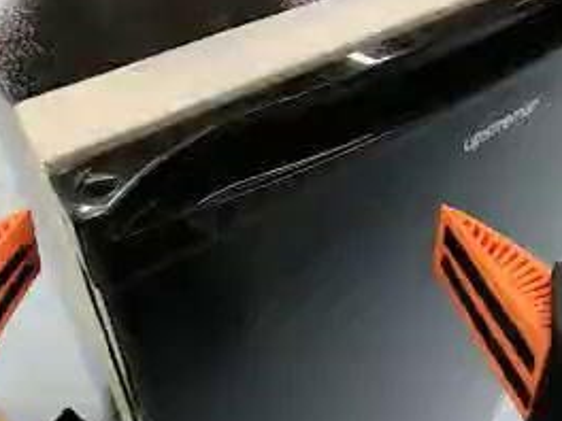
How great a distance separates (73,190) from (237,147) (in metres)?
0.058

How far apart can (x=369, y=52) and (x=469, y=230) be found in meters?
0.095

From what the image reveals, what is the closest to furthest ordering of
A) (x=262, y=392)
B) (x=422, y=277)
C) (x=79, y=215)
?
(x=79, y=215), (x=262, y=392), (x=422, y=277)

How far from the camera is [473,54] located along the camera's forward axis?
245mm

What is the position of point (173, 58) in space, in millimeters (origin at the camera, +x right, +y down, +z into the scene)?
(-48, -67, 215)

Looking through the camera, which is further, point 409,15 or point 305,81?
point 409,15

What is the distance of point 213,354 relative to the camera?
233 millimetres

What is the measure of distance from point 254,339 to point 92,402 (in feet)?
2.563

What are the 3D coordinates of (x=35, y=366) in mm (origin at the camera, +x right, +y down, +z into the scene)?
(-448, 280, 951)

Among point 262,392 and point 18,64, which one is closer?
point 18,64

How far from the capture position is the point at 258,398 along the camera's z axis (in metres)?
0.284

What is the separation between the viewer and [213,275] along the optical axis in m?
0.199

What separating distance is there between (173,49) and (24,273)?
0.370 ft

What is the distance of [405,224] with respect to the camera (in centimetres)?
27.7

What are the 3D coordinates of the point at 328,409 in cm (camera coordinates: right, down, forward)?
(2.9, 12.3, 35.8)

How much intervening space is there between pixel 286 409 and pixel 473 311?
0.580 feet

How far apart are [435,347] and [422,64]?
0.271 meters

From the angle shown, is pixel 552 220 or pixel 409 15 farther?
pixel 552 220

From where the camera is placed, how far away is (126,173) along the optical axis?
0.544 feet

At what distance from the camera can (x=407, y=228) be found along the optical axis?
28.1cm

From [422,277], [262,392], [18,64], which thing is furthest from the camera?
[422,277]

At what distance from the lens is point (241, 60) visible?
0.698ft

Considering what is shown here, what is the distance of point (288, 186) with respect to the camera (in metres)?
0.196
